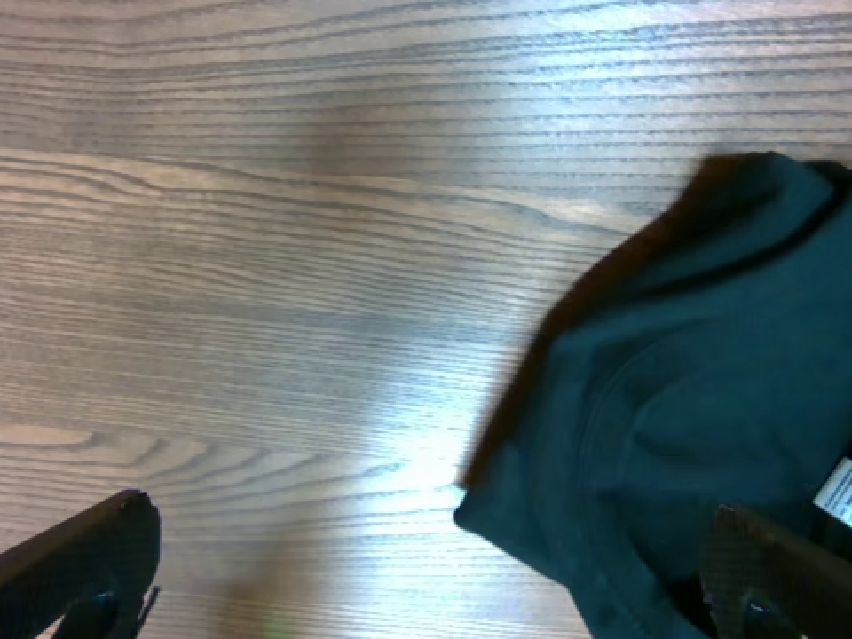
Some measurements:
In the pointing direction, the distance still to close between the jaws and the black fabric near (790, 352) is 178 mm.
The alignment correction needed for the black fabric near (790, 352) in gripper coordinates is 177 mm right and 67 mm down.
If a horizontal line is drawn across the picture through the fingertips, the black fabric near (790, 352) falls above it.
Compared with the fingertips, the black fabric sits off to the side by 177 mm right.
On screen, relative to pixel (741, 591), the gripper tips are higher.
